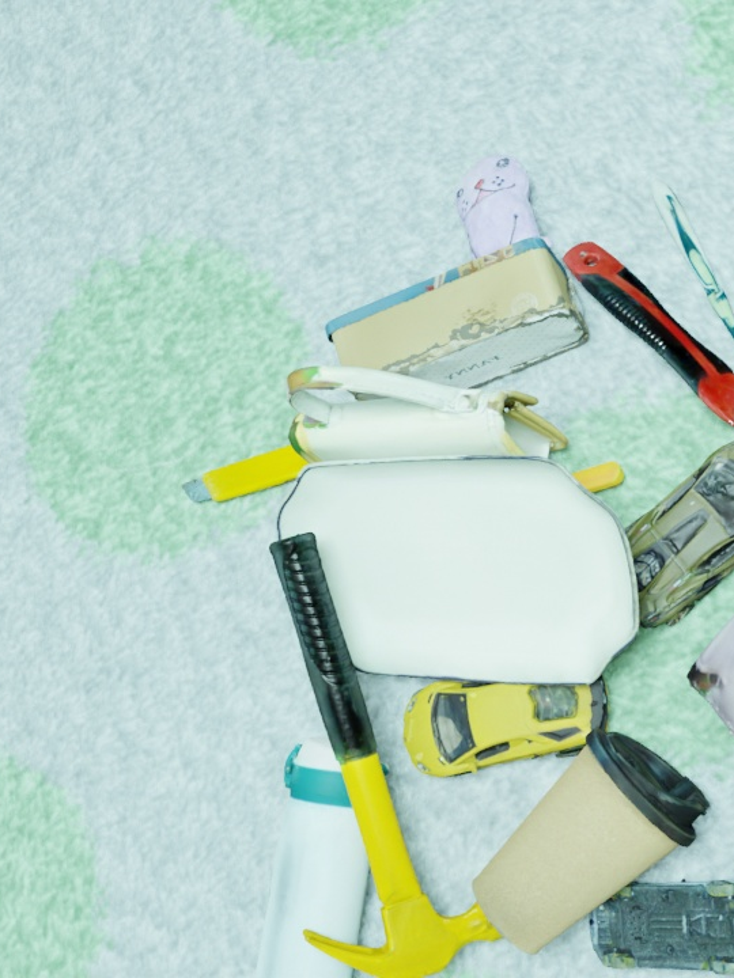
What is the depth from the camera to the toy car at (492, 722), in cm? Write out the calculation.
Edges: (403, 725), (606, 724)
True span across the line of sight ≈ 13.7 cm
Apparent span = √((606 − 403)² + (725 − 724)²) = 203 px
Focal length ≈ 1250 px
Depth = focal length × true span ÷ apparent span = 1250 × 13.7 ÷ 203 = 84.4 cm
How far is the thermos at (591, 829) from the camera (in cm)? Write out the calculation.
Edges: (662, 759), (514, 945)
True span across the line of sight ≈ 15.0 cm
Apparent span = √((662 − 514)² + (945 − 759)²) = 238 px
Depth = focal length × true span ÷ apparent span = 1250 × 15.0 ÷ 238 = 78.8 cm
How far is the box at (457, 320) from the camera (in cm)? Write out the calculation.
Edges: (341, 364), (566, 272)
True span across the line of sight ≈ 17.2 cm
Apparent span = √((566 − 341)² + (364 − 272)²) = 243 px
Depth = focal length × true span ÷ apparent span = 1250 × 17.2 ÷ 243 = 88.5 cm
